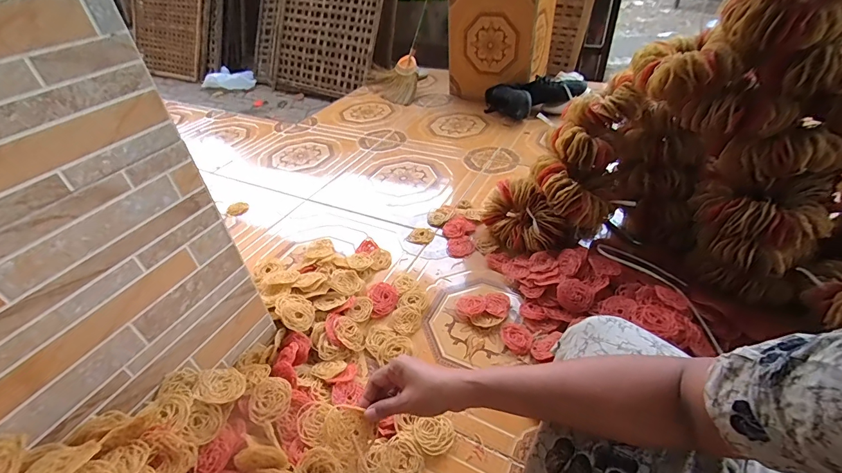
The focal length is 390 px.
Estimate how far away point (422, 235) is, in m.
0.914
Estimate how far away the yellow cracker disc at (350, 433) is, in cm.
45.2
